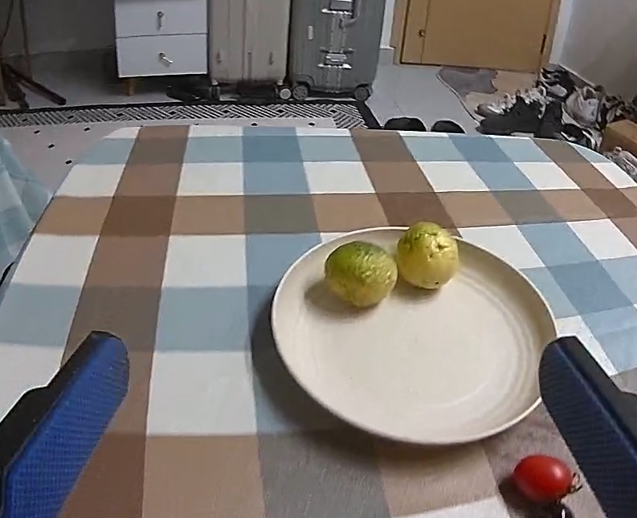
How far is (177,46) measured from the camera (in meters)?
1.64

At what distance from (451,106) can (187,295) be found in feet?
6.04

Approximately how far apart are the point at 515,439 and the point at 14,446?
0.945 feet

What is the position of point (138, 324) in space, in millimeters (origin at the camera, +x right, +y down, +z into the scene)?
(-128, 49, 338)

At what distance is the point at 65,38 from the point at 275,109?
3.717ft

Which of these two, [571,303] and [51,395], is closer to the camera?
[51,395]

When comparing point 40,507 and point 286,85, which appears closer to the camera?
point 40,507

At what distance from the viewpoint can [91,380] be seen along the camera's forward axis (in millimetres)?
95

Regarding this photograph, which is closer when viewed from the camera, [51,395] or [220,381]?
[51,395]

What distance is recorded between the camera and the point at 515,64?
2441mm

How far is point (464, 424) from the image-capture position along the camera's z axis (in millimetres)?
285

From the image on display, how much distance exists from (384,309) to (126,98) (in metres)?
1.74

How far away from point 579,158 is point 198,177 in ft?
1.63

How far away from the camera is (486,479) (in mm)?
261

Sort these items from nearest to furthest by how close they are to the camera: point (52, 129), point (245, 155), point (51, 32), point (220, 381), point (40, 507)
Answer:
1. point (40, 507)
2. point (220, 381)
3. point (245, 155)
4. point (52, 129)
5. point (51, 32)

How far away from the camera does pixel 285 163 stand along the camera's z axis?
1.751ft

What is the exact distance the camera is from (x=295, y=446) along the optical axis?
276 mm

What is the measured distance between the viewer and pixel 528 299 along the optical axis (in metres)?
0.35

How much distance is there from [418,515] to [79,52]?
2.36m

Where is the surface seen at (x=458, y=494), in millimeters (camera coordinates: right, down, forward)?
(78, 137, 253)

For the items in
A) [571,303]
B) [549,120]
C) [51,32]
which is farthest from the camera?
[51,32]

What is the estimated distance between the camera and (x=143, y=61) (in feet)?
5.43

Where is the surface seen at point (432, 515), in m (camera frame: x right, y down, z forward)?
(0.061, 0.144, 0.244)
